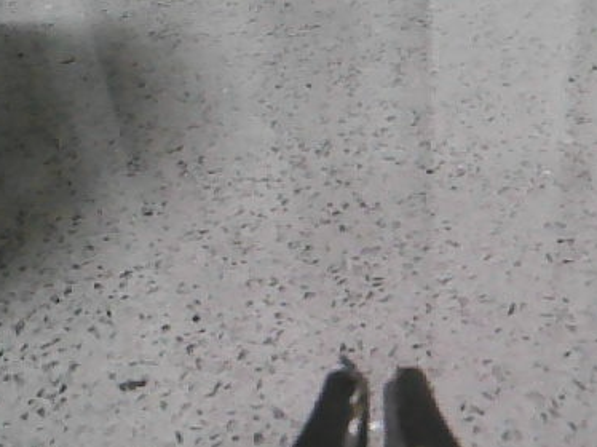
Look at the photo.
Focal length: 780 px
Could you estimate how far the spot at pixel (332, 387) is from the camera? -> 10.7 centimetres
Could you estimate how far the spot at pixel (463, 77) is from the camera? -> 27.9 centimetres
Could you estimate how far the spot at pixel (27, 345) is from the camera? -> 19.4 centimetres
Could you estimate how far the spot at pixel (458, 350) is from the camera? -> 17.6 centimetres
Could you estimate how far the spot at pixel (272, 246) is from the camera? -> 21.3 centimetres
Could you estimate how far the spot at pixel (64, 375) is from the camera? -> 18.4 centimetres
